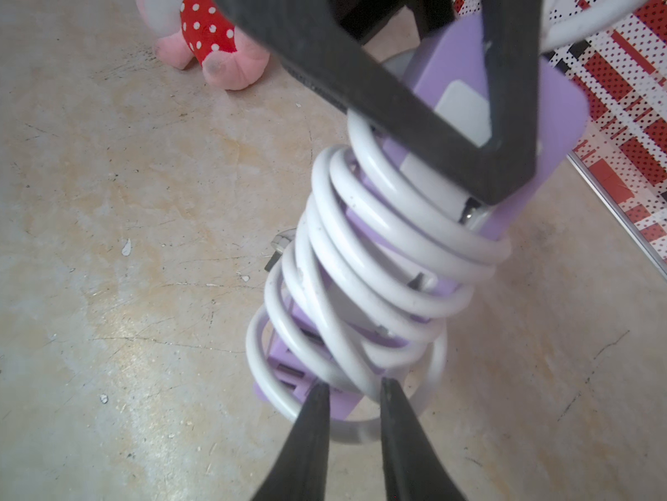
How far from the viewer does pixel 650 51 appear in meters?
0.310

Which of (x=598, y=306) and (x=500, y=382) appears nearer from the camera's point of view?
(x=500, y=382)

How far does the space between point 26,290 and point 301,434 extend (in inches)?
13.36

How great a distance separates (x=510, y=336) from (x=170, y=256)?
36.7 cm

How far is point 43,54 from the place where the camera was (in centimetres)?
36.4

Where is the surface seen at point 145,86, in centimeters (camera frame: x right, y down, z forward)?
(-23.2, -19.0, 36.2)

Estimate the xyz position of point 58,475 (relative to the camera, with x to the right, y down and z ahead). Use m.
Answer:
(-0.211, 0.162, 0.235)

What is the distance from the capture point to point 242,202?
1.057 feet

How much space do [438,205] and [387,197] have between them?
16 millimetres

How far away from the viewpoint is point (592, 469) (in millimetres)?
259

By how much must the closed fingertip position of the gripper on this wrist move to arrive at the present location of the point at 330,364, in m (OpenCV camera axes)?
(-0.008, -0.012, 0.003)

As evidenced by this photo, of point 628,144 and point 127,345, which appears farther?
point 628,144

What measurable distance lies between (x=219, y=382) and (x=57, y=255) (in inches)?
7.67

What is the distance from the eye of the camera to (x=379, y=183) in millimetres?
77

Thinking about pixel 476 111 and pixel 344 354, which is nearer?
pixel 476 111

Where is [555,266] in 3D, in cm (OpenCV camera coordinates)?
(27.5, 1.9, 32.8)

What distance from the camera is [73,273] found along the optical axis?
0.931 feet

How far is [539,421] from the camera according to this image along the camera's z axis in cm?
27.0

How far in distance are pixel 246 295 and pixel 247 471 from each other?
14.0cm

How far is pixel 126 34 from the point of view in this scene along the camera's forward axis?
387 mm

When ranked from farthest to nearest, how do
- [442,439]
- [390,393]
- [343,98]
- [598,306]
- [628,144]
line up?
[628,144] → [598,306] → [442,439] → [390,393] → [343,98]

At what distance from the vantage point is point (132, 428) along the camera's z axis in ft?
0.812

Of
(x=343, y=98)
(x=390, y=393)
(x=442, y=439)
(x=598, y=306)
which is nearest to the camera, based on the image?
(x=343, y=98)

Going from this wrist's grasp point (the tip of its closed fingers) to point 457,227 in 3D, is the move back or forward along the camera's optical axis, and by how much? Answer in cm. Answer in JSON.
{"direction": "back", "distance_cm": 1.8}

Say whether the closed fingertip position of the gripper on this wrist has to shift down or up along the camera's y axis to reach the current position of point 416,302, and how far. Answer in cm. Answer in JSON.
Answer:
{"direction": "up", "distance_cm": 3.4}

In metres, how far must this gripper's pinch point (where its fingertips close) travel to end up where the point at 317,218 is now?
0.060

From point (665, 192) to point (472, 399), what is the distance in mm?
385
